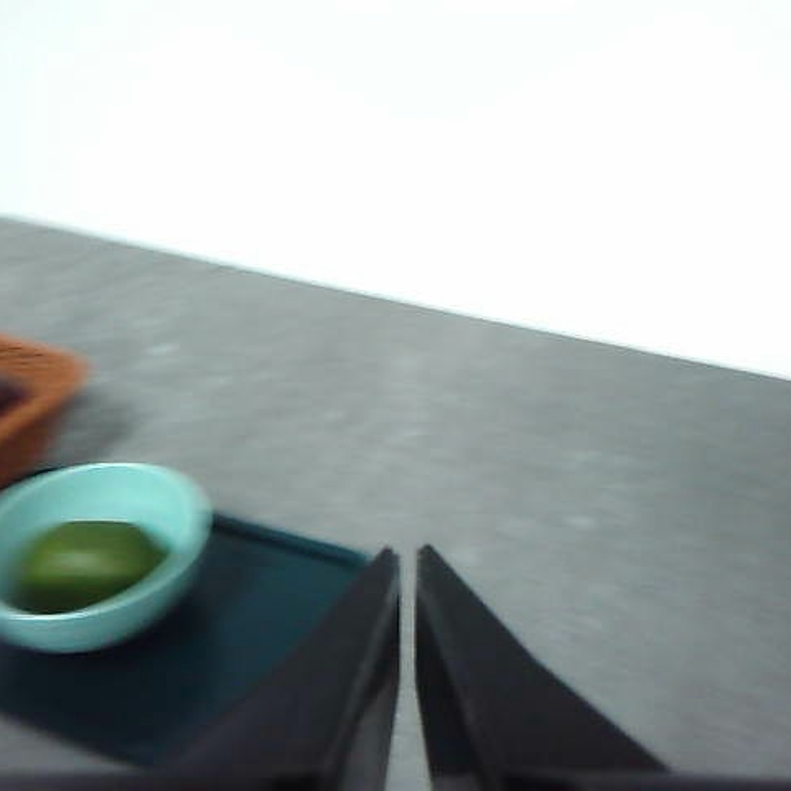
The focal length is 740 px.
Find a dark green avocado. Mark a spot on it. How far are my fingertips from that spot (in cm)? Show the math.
Where the fingertips would meet: at (409, 571), depth ≈ 12.3 cm
Dark green avocado: at (89, 561), depth ≈ 39.5 cm
Forward = object depth - fingertip depth = 39.5 - 12.3 = 27.2 cm
Right of the fingertips ≈ -16.7 cm
Down from the fingertips ≈ 5.9 cm
Distance = sqrt(forward^2 + right^2 + down^2) = sqrt(27.2^2 + (-16.7)^2 + 5.9^2) = 32.5 cm
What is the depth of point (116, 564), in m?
0.395
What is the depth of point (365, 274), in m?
0.783
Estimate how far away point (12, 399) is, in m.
0.517
